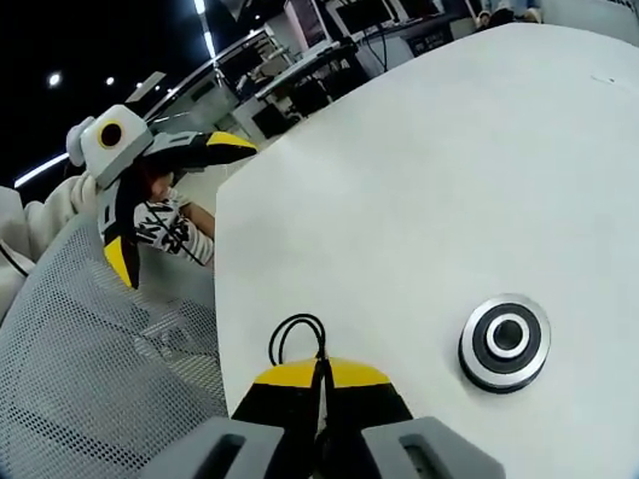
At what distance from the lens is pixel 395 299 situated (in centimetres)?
13.9

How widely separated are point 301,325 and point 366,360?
0.178 feet

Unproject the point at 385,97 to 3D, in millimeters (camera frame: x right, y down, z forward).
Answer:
(113, -240, 373)

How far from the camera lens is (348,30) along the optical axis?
1878 mm

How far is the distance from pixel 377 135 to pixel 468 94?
0.141 metres

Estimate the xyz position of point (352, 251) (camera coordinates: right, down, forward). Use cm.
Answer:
(2.3, 0.9, 18.3)

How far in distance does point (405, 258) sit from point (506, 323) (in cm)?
8.1

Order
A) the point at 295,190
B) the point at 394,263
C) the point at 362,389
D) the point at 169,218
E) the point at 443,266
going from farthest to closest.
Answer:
1. the point at 169,218
2. the point at 295,190
3. the point at 394,263
4. the point at 443,266
5. the point at 362,389

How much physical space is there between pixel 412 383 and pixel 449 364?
0.065ft

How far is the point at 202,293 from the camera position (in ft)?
0.848

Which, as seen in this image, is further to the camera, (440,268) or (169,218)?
(169,218)

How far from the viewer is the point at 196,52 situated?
357.4 cm

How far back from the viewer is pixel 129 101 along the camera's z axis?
3395 mm

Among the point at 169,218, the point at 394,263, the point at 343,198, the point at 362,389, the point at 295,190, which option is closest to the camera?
the point at 362,389

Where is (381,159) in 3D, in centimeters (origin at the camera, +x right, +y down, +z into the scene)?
(6.3, -8.1, 24.5)

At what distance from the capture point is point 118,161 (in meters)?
0.187

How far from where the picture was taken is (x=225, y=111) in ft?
14.993

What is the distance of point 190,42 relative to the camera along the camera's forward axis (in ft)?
10.351

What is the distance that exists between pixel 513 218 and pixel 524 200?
0.063 feet

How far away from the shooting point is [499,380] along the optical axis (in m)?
0.068

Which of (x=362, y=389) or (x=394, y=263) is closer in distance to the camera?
(x=362, y=389)

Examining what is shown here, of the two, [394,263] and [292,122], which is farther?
[292,122]
